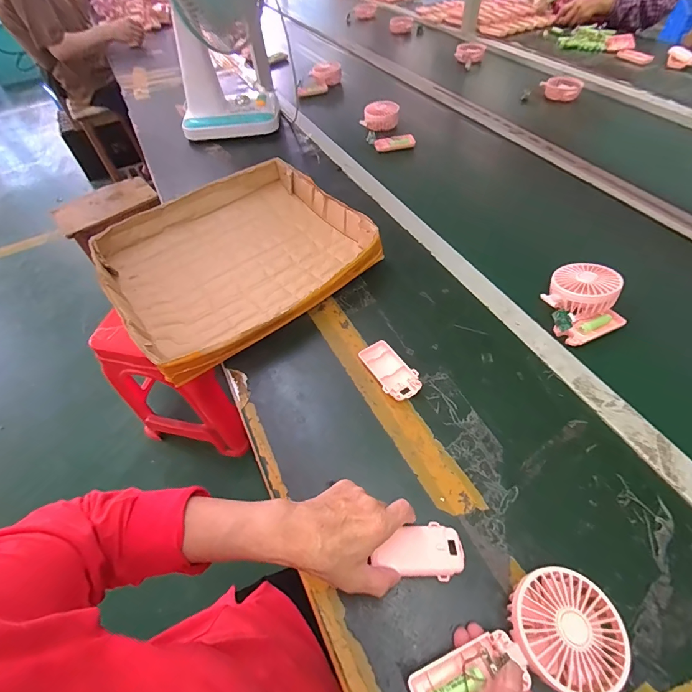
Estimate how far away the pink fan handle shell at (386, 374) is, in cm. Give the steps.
Endpoints: (366, 347), (414, 395)
Actual size ≈ 9.5 cm
Size in the image = √((414 − 366)² + (395 − 347)²) = 68 px
Focal length ≈ 370 px
Depth = focal length × actual size ÷ size in the image = 370 × 9.5 ÷ 68 = 51.7 cm
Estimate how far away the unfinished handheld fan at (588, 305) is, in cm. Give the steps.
Endpoints: (540, 296), (619, 296)
Actual size ≈ 11.4 cm
Size in the image = 619 − 540 = 79 px
Depth = focal length × actual size ÷ size in the image = 370 × 11.4 ÷ 79 = 53.4 cm
